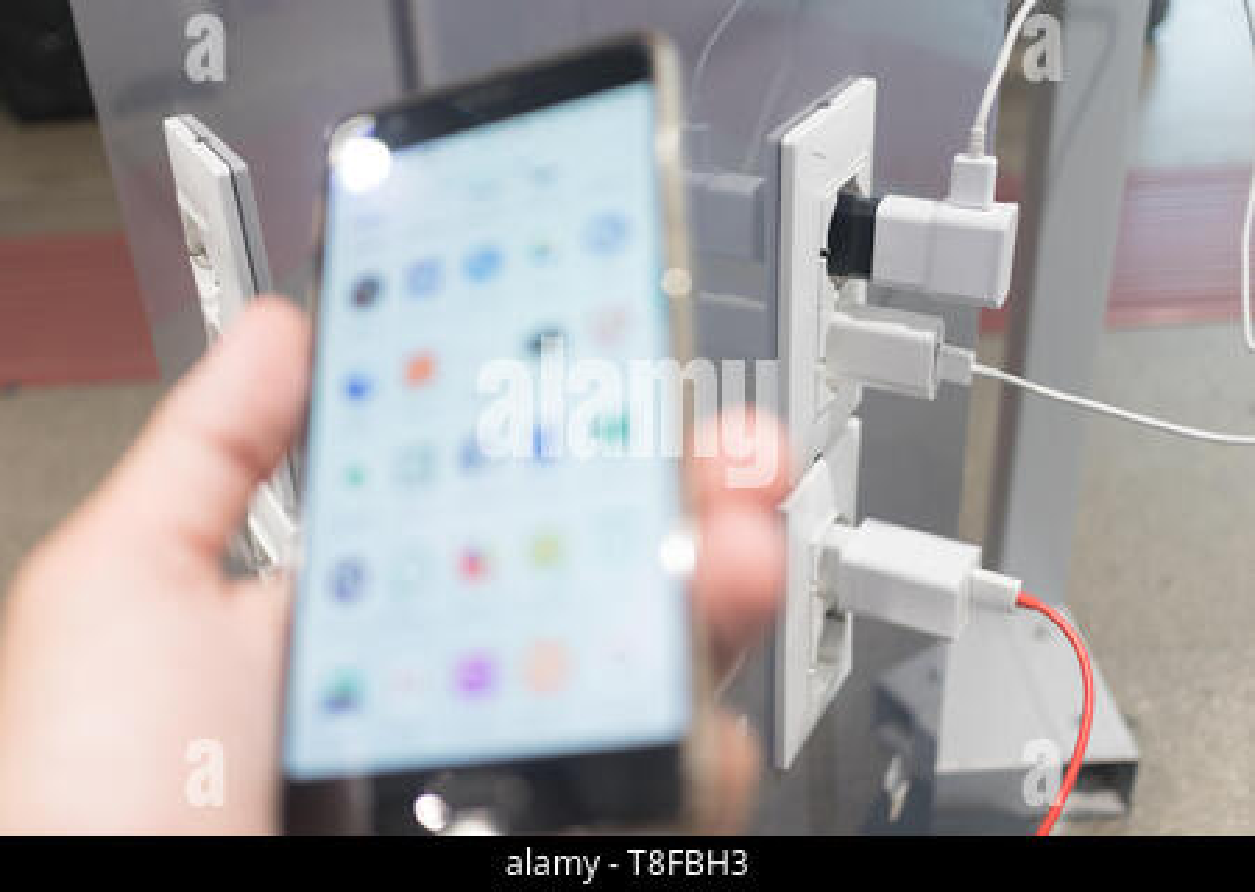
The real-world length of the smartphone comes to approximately fifteen centimetres.
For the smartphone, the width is eight centimetres.
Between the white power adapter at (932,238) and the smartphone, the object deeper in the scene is the white power adapter.
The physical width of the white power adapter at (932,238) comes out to three centimetres.
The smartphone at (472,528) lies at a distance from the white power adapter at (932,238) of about fifteen centimetres.
